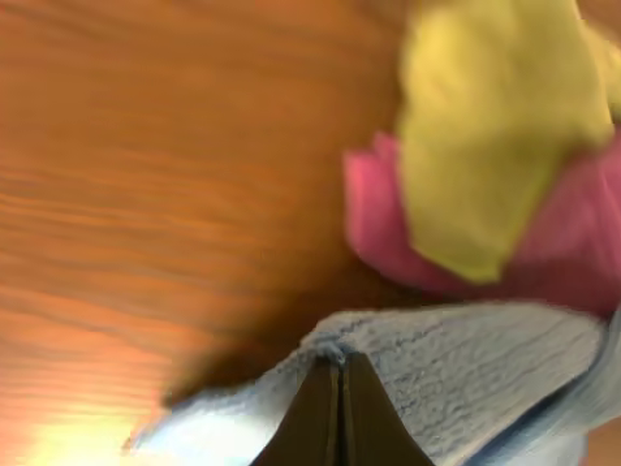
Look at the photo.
the spot at (596, 194) camera distance (millimeters):
242
the tabletop at (39, 435) camera range (millimeters):
257
estimated depth of the spot at (249, 115) (millimeters):
289
the spot at (130, 176) depth from viewpoint (millimeters):
280
camera-to-spot at (603, 167) distance (millimeters):
244
depth diff the spot at (248, 35) - the spot at (510, 292) (millimeters):
41
